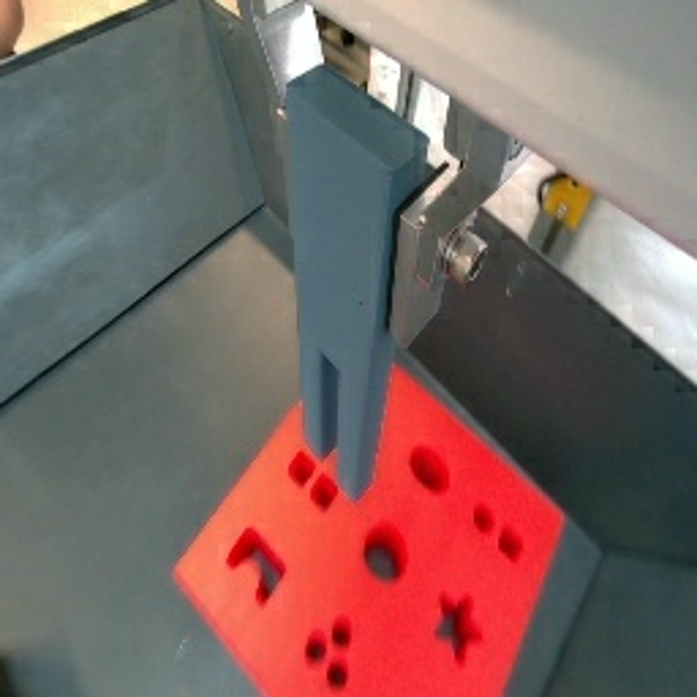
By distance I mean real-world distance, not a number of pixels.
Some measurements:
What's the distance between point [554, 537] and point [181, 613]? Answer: 31.8 cm
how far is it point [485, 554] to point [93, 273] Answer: 44.8 cm
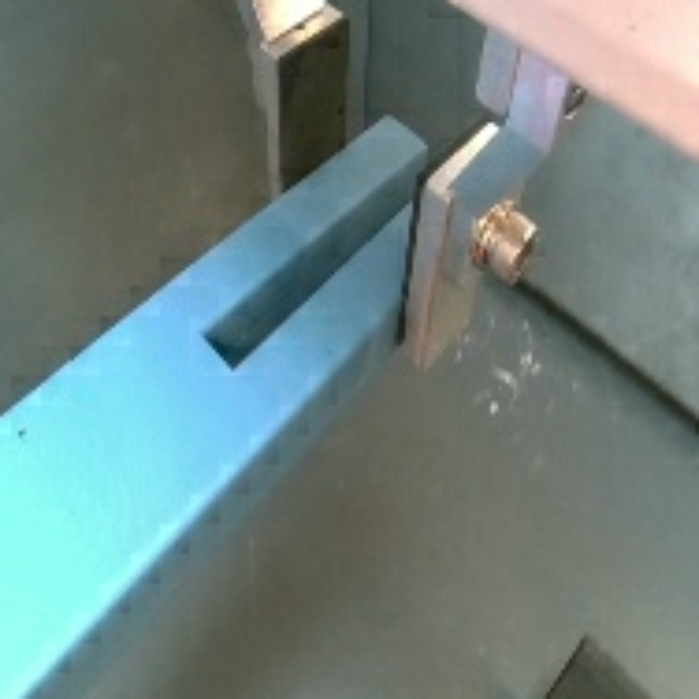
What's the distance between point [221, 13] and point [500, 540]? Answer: 23.5 cm
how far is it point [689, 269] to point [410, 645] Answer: 18.5 cm
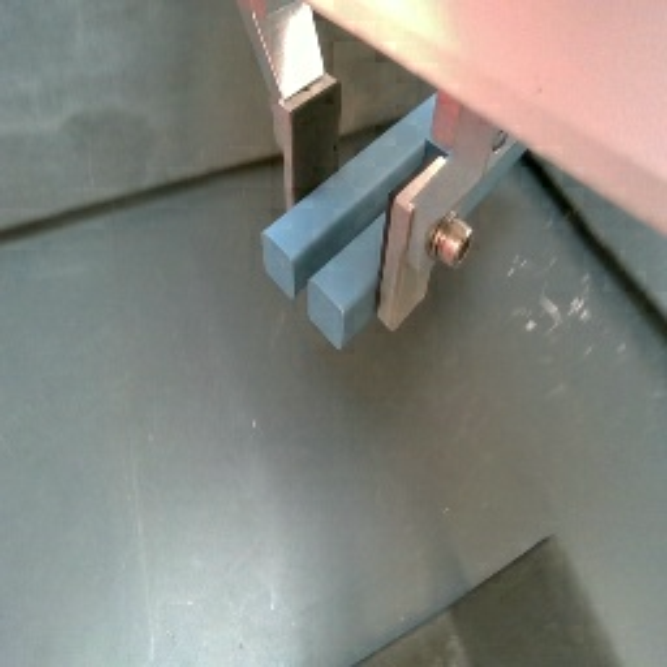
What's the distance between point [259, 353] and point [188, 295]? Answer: 4.7 cm
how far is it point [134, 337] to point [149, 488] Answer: 6.1 cm
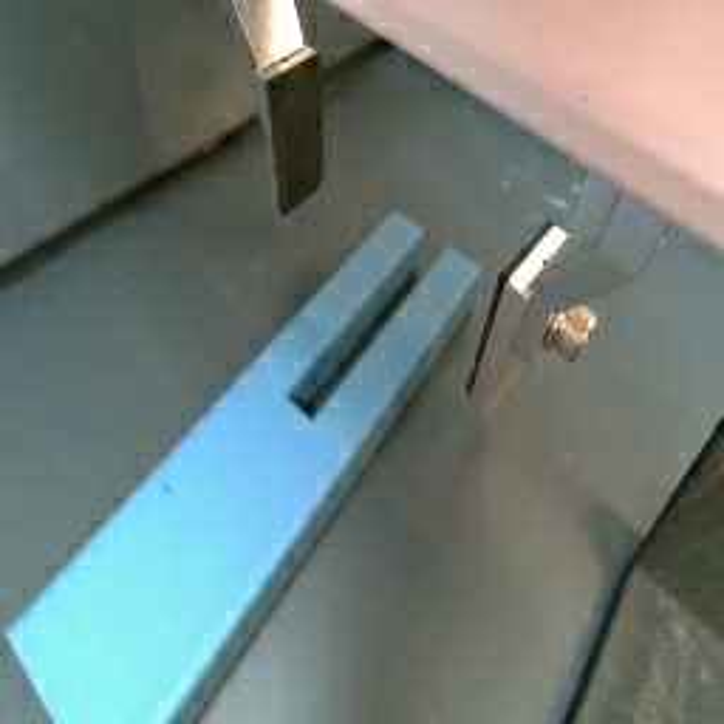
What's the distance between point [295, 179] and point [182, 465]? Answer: 7.9 cm
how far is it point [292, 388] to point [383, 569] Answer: 4.7 cm
